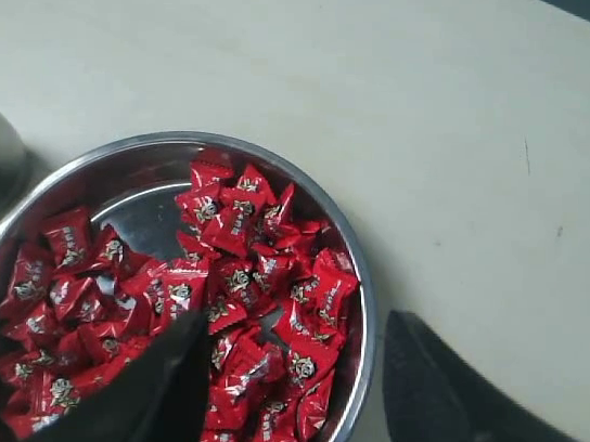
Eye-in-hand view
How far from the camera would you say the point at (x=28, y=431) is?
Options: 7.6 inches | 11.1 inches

11.1 inches

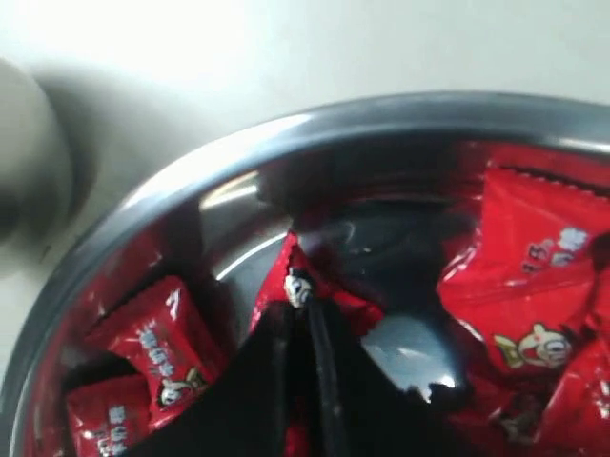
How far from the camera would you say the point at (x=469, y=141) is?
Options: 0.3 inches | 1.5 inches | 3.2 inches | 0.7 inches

3.2 inches

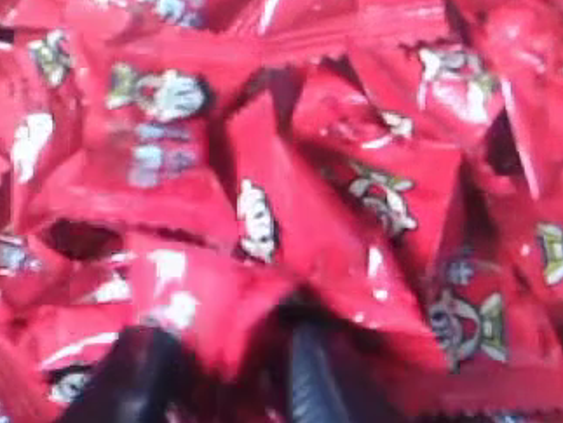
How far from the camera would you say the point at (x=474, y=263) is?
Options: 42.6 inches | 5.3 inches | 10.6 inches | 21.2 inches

5.3 inches

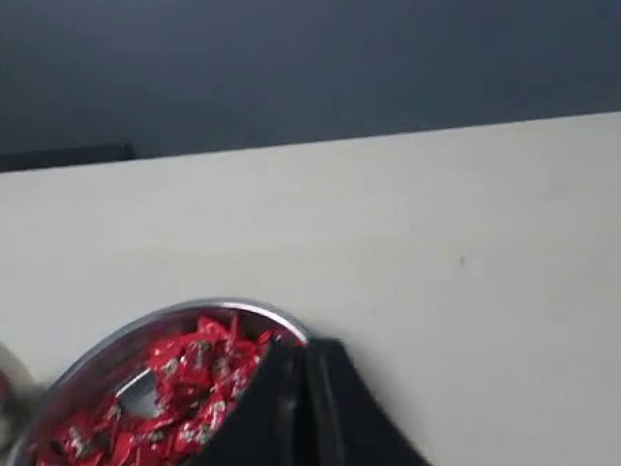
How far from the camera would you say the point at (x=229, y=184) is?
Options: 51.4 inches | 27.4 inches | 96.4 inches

27.4 inches

